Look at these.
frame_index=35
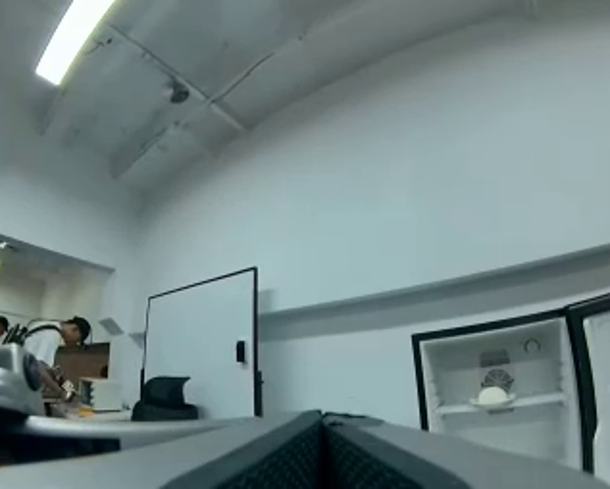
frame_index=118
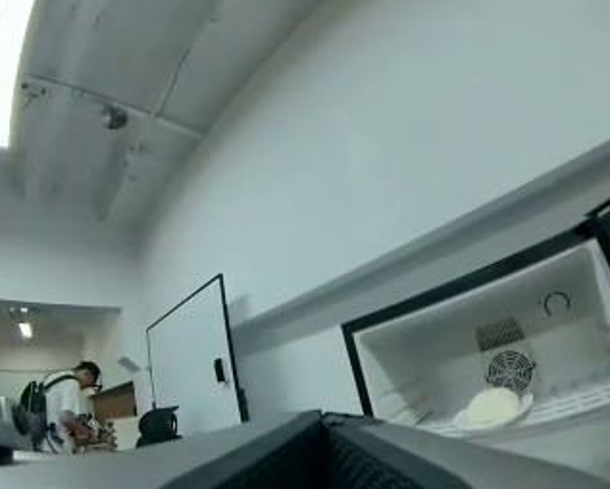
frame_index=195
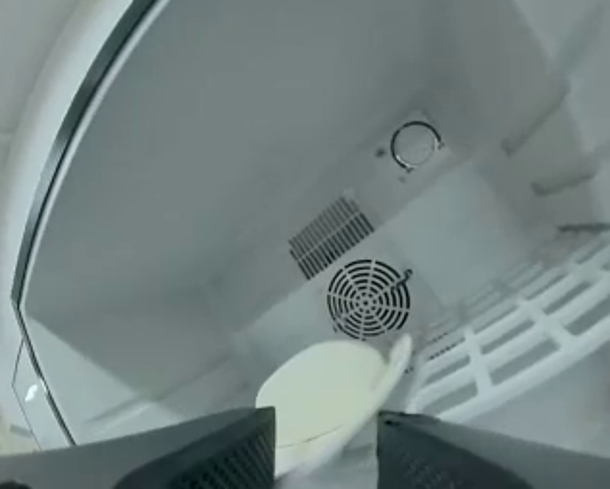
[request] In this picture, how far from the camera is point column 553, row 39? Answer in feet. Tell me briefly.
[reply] About 0.3 ft from the camera.
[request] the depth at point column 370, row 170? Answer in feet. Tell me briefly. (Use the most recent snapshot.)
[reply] The camera is 0.9 ft from point column 370, row 170.
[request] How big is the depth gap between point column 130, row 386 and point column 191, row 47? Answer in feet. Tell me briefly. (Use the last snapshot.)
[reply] Looks like 0.3 ft.
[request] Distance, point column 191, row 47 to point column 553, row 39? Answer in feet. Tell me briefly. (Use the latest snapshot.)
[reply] I'd say 0.5 ft.
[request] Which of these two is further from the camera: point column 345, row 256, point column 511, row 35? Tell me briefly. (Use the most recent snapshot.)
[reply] I think point column 345, row 256.
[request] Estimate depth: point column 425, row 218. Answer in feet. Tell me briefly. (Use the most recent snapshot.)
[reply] The depth is 0.8 ft.
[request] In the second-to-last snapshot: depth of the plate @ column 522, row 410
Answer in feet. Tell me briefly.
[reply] About 1.0 ft from the camera.
